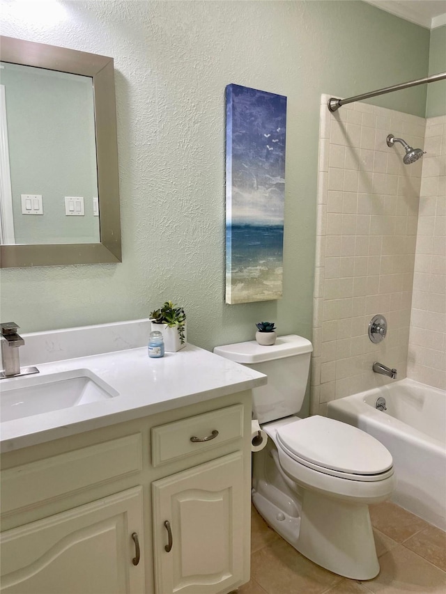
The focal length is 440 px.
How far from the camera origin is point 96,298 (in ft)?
5.18

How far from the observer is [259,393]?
6.04 feet

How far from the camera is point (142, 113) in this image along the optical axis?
159 centimetres

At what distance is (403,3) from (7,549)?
2.74 metres

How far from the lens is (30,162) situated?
140 centimetres

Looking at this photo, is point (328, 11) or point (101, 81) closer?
point (101, 81)

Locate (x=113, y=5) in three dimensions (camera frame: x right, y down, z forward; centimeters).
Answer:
(-37, -98, 148)

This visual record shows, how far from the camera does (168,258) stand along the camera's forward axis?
67.8 inches

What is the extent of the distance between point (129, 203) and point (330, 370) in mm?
1328

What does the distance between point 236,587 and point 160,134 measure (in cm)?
158

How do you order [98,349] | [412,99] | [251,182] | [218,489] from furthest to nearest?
[412,99] > [251,182] > [98,349] > [218,489]

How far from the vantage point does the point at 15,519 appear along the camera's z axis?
99cm

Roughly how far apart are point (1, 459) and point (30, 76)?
44.0 inches

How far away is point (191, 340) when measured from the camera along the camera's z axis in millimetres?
1840

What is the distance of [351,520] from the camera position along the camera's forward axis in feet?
5.40

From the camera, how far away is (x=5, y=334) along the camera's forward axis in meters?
1.31

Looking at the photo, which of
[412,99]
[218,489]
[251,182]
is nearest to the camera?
[218,489]

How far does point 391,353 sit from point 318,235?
3.03ft

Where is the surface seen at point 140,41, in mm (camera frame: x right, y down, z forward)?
(-290, -898, 1551)

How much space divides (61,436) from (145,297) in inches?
30.0

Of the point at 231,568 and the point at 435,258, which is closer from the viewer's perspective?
the point at 231,568

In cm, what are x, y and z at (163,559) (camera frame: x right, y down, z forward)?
(-17, 73, 123)

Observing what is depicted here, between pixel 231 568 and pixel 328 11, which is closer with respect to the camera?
pixel 231 568
